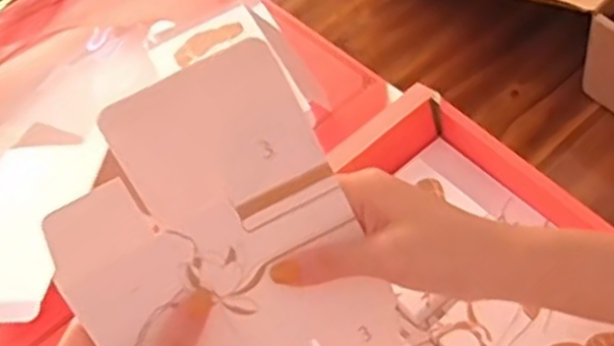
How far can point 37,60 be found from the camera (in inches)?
29.18

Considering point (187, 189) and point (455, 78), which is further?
point (455, 78)

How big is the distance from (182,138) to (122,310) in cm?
8.4

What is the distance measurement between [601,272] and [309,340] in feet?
0.499

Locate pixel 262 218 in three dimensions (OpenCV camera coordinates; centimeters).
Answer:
(-2.0, 2.2, 37.2)

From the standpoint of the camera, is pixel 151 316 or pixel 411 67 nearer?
pixel 151 316

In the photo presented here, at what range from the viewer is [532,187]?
478 millimetres

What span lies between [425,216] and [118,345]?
0.512ft

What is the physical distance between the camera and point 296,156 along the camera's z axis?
36.5 cm

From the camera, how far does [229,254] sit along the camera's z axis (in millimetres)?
372

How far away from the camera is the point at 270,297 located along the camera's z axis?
0.376 m

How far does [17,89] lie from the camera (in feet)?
2.394

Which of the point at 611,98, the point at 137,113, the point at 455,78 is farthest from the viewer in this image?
the point at 455,78

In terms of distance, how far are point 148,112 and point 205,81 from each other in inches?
1.14

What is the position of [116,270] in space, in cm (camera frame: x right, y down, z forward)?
(-8.5, 4.5, 35.9)

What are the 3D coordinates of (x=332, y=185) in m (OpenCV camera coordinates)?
(0.014, 0.007, 0.371)

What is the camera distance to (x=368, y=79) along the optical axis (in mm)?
615

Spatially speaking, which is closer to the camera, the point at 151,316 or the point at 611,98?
the point at 151,316

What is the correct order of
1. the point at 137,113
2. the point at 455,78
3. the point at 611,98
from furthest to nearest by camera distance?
the point at 455,78 → the point at 611,98 → the point at 137,113

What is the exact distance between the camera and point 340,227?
37.4 cm

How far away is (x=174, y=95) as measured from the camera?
35.7 cm

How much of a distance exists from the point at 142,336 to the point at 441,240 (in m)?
0.149

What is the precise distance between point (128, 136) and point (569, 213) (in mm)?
272
